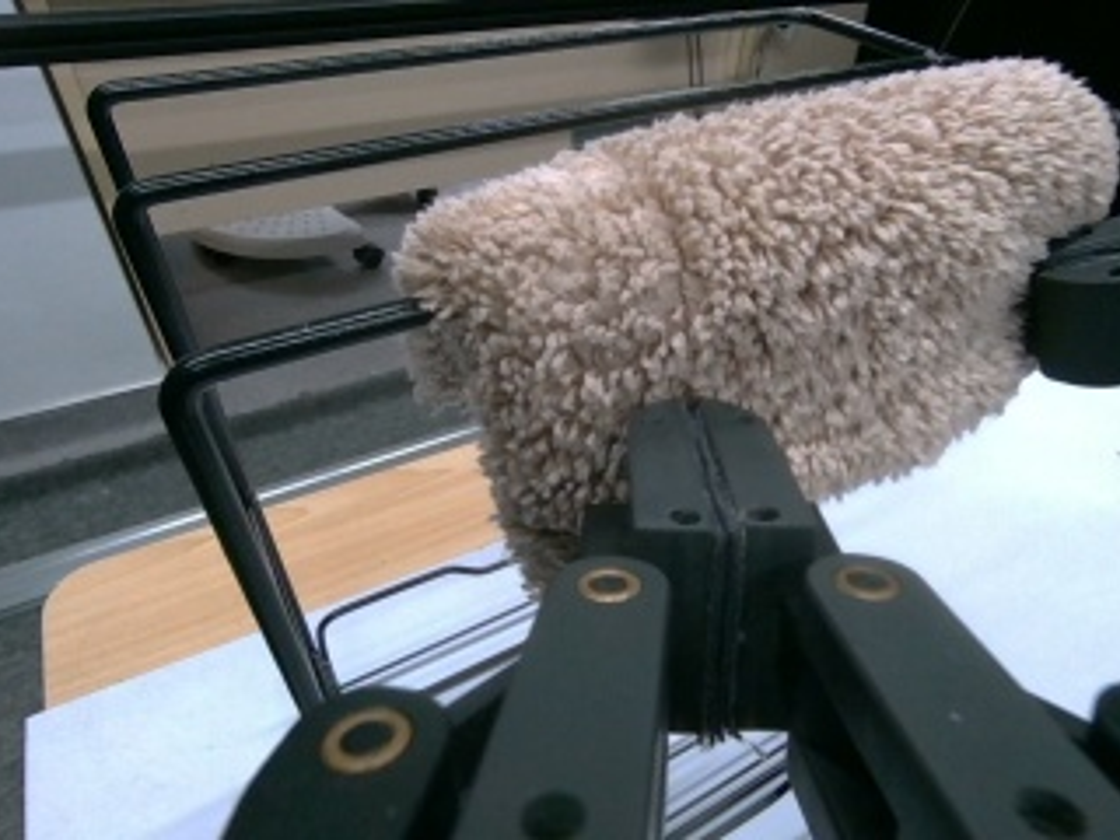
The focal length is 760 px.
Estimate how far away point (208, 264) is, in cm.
171.3
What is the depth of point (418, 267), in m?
0.103
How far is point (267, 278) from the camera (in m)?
1.683
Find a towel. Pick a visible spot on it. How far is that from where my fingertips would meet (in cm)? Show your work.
Where the fingertips would meet: at (679, 464), depth ≈ 11.2 cm
Towel: at (764, 257), depth ≈ 12.6 cm
Ahead = object depth − fingertip depth = 12.6 − 11.2 = 1.4 cm
Right of the fingertips ≈ 1.6 cm
Down from the fingertips ≈ -3.4 cm
Distance = √(ahead² + right² + down²) = √(1.4² + 1.6² + (-3.4)²) = 4.0 cm
